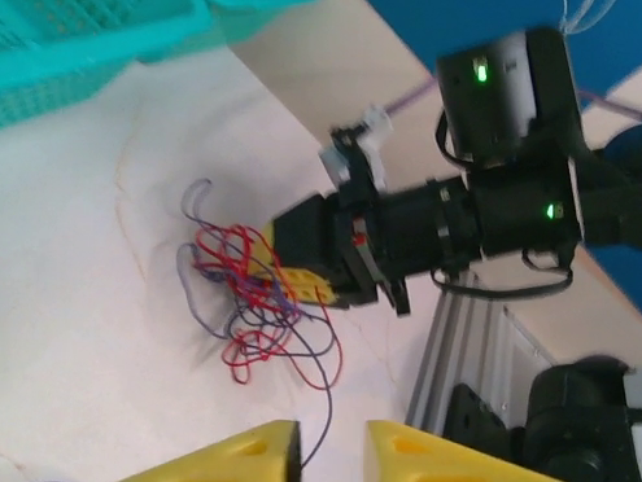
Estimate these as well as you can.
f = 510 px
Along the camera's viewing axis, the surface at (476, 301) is 62.3 centimetres out.
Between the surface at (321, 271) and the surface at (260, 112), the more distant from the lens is the surface at (260, 112).
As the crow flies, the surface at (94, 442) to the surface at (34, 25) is 30.2 centimetres.
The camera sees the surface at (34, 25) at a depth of 37.3 centimetres.
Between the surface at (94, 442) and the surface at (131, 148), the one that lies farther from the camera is the surface at (131, 148).
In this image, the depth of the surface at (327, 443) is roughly 34.5 centimetres.
